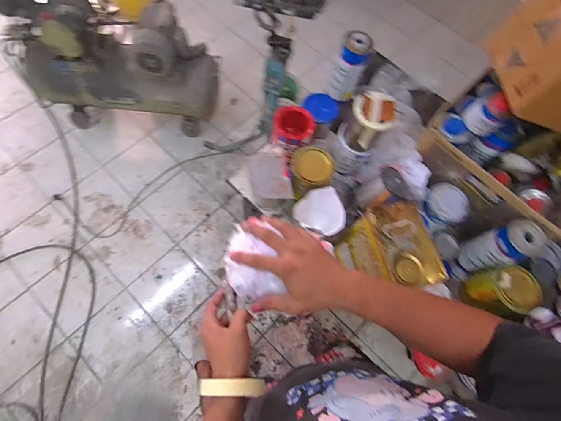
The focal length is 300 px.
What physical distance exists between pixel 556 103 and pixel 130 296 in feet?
5.34

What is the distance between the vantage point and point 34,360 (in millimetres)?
1269

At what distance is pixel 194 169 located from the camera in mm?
1659

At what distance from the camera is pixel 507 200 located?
706 millimetres

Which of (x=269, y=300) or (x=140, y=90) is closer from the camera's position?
(x=269, y=300)

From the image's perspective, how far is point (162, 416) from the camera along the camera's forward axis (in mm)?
1241

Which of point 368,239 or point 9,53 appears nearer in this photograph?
point 368,239

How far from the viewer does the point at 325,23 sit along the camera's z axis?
1994 millimetres

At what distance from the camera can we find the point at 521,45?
0.67m

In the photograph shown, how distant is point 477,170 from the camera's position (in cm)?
71.4

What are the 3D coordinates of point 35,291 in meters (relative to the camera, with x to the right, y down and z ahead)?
(-1.129, 0.371, 1.348)

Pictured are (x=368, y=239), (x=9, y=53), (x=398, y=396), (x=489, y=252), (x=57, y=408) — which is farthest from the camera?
(x=9, y=53)

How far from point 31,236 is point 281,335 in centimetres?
130.6

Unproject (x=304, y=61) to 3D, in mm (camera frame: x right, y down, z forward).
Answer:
(157, -973, 1985)

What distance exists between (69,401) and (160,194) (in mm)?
998

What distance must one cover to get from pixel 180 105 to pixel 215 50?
1.03 m

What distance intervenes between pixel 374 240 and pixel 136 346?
1.24 m

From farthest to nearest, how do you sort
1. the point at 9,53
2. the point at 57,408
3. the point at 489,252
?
the point at 9,53
the point at 57,408
the point at 489,252

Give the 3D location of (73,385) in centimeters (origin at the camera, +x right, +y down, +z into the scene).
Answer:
(-88.3, 74.4, 124.2)

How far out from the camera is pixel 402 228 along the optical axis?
0.58 m

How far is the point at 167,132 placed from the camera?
5.675 ft

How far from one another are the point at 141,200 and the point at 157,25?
0.82 meters

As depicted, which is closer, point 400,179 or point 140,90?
point 400,179
